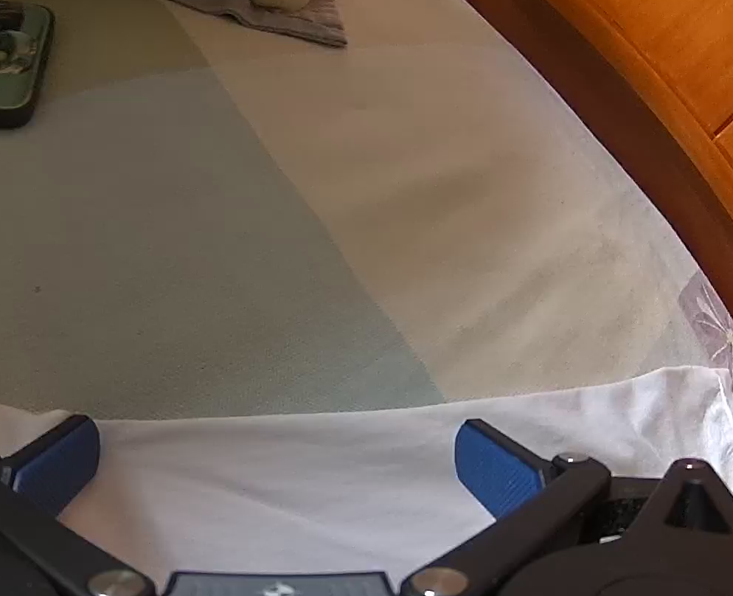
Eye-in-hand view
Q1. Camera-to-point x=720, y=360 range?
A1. 0.351 meters

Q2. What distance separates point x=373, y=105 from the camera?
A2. 0.282 meters

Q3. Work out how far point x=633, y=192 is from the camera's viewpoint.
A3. 0.408 meters

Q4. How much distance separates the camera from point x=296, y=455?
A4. 0.164 meters

